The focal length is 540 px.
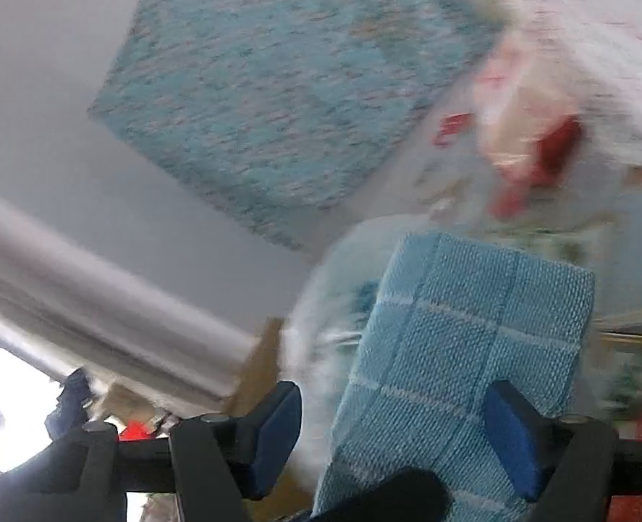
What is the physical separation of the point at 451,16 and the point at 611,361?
176.1 cm

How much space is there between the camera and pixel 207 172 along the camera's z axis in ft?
7.470

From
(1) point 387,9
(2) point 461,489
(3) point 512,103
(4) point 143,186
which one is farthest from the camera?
(4) point 143,186

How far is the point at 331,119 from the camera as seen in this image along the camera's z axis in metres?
2.023

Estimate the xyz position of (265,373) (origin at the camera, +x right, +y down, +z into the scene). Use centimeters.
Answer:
(-6.8, 13.4, 63.8)

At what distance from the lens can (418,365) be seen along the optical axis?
0.459 feet

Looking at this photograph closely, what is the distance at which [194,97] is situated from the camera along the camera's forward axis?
2103mm

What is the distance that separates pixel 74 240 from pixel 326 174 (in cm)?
104.6

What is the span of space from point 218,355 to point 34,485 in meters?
2.075

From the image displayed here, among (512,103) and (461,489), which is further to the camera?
(512,103)

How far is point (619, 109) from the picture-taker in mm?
258

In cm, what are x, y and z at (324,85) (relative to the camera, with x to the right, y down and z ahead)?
(0.3, -65.6, 195.7)

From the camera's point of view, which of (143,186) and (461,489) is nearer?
(461,489)

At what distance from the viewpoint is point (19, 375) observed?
2858 mm

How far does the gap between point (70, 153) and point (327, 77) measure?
1254 millimetres

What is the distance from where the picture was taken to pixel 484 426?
0.126 meters

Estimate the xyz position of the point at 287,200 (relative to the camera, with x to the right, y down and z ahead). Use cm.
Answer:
(-14.2, -25.2, 226.2)

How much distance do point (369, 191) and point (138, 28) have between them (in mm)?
1181

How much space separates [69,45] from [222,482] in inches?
98.61

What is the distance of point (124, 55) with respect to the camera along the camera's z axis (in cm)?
206.3

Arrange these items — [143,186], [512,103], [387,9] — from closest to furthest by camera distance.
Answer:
[512,103] < [387,9] < [143,186]

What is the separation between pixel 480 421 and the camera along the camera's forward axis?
0.130 m
